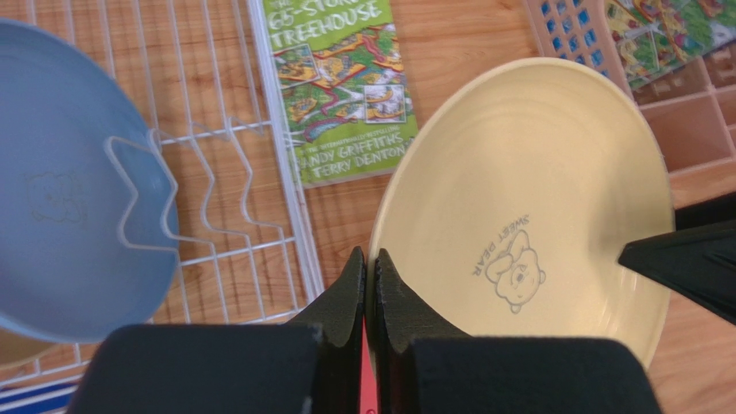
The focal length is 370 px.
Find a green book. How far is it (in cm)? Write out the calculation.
Pixel: (341, 86)
Edges: (281, 94), (404, 71)
Apparent size = √((404 − 281)² + (94 − 71)²) = 125 px
True size ≈ 12.0 cm
Depth = focal length × true size / apparent size = 370 × 12.0 / 125 = 35.5 cm
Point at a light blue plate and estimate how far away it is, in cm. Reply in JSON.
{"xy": [61, 199], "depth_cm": 23.9}
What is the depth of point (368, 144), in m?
0.350
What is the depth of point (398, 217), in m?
0.145
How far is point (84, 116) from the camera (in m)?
0.266
